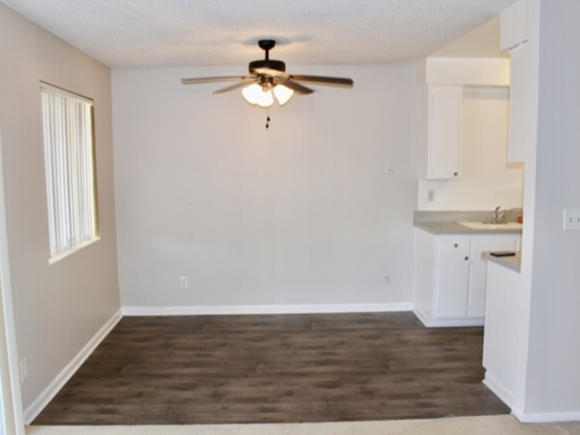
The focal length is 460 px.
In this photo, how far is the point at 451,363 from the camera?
3.66 meters

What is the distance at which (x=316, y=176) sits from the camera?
4.71 m

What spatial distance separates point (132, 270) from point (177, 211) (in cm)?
77

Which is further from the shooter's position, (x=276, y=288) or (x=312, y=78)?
(x=276, y=288)

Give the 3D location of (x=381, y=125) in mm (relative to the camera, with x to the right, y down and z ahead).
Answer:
(922, -933, 4679)

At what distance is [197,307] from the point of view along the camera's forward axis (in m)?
4.81

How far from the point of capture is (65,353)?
11.2 ft

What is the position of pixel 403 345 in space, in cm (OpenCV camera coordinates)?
(98, 111, 399)

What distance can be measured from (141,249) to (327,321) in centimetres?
204

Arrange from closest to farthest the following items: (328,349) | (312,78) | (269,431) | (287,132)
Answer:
(269,431), (312,78), (328,349), (287,132)

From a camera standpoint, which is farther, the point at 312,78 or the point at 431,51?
the point at 431,51

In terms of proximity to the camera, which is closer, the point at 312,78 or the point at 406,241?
the point at 312,78

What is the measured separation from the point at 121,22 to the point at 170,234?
7.28ft

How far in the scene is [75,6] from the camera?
108 inches

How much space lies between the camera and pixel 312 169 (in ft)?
15.4

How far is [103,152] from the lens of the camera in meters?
4.32

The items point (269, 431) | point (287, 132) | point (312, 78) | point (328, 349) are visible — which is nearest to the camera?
point (269, 431)

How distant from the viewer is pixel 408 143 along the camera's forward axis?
4.70 meters

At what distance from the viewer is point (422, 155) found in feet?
15.1

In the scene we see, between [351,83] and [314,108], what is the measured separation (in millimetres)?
1397

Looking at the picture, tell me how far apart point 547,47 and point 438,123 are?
1.82 m

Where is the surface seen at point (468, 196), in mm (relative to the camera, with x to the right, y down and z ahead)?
(1823, -211, 4728)

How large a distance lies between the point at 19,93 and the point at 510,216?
4427 mm
